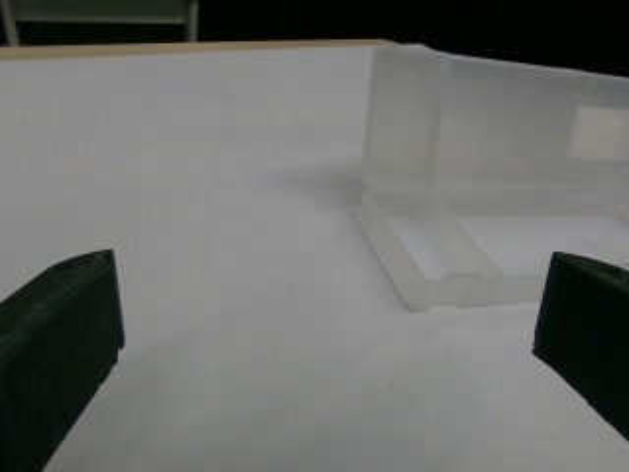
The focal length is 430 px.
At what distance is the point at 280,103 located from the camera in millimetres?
364

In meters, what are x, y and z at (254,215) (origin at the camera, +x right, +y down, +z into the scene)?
(-0.033, -0.011, 0.234)

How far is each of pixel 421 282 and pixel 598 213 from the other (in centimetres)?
19.9

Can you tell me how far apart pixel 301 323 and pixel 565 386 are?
4.43 inches

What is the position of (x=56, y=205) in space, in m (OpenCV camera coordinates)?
(-0.131, -0.015, 0.208)

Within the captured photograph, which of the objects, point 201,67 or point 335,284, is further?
point 201,67

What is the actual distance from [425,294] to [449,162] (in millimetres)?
99

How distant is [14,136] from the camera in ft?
0.821

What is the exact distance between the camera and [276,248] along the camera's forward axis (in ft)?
0.705

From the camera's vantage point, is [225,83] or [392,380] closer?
[392,380]

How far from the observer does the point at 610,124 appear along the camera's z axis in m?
0.287

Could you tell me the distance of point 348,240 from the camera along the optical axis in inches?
9.16

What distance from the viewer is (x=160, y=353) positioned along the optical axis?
15.6cm

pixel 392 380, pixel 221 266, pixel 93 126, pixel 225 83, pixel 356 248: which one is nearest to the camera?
pixel 392 380

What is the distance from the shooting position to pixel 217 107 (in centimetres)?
33.4

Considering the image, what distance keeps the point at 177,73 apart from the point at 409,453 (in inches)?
13.87

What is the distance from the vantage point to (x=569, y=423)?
0.554ft

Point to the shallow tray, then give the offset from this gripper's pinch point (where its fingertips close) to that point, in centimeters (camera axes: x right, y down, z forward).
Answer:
(512, 252), offset (11.1, 0.2, 14.1)
